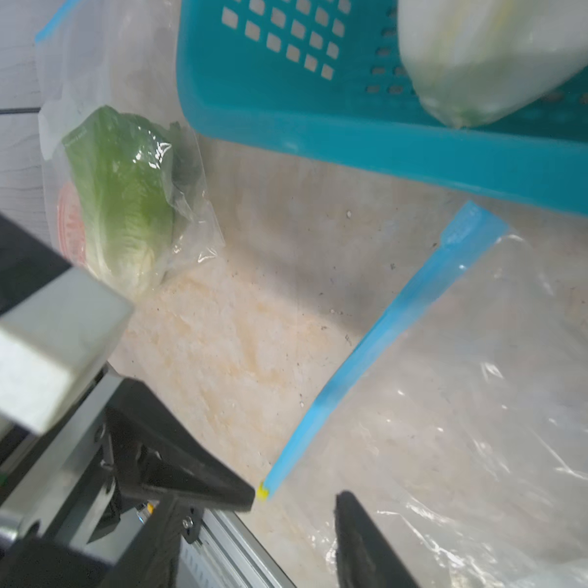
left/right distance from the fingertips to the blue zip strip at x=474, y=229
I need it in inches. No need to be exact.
4 right
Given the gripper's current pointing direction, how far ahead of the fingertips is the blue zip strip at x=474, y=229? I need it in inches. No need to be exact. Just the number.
4
